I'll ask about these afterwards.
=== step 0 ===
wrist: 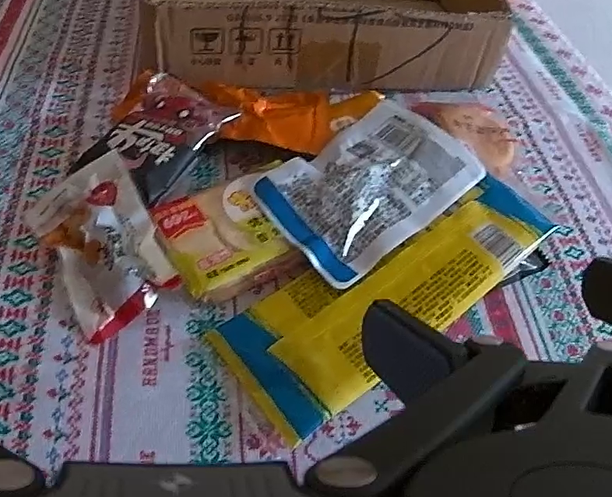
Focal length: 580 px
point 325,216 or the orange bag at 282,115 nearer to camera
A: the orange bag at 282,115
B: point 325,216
B: point 325,216
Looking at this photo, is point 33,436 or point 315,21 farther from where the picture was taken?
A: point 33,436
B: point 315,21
B: point 315,21
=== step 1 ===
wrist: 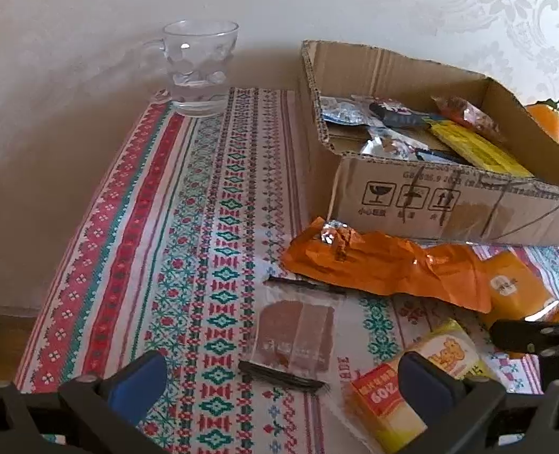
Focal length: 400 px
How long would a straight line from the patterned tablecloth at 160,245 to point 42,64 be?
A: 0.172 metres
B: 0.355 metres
B: 0.355 metres
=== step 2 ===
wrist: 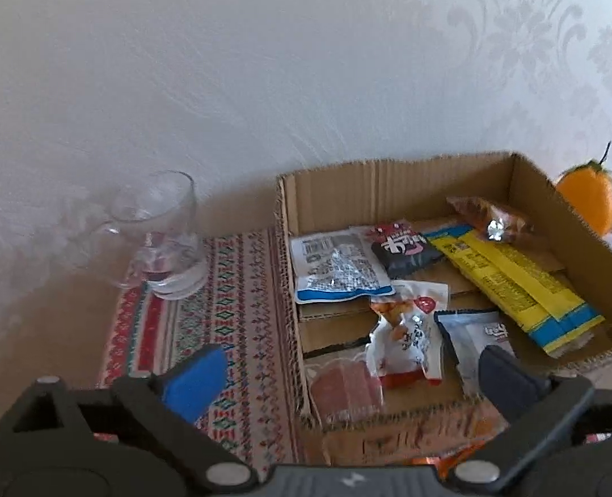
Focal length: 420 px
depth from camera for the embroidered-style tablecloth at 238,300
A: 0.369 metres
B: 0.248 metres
A: 0.369 metres
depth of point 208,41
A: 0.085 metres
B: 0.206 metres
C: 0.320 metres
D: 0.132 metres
C: 0.320 metres
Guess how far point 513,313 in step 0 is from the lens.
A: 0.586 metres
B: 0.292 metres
B: 0.292 metres
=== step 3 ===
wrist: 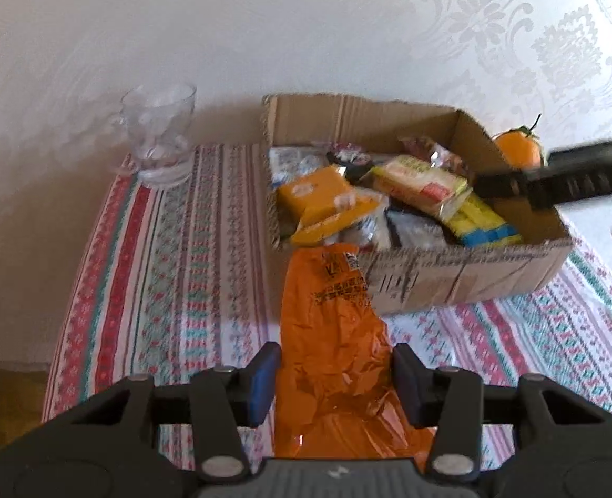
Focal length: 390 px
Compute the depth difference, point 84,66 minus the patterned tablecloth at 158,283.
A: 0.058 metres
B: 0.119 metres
A: 0.058 metres
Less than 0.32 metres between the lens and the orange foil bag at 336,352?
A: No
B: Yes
B: Yes
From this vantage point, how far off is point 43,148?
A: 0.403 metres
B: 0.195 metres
A: 0.403 metres
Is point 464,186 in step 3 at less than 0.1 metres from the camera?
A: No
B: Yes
A: No
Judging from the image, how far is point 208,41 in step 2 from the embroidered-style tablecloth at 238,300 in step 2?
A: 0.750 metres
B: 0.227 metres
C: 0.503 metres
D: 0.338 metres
B: 0.227 metres
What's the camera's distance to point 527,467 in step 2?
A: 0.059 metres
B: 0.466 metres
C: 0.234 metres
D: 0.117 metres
A: 0.059 metres
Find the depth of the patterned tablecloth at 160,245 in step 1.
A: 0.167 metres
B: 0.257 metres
B: 0.257 metres
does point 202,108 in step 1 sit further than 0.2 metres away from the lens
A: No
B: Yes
B: Yes
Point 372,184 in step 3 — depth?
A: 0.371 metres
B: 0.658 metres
A: 0.371 metres
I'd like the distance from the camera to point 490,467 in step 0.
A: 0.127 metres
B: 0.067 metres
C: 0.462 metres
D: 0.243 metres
B: 0.067 metres
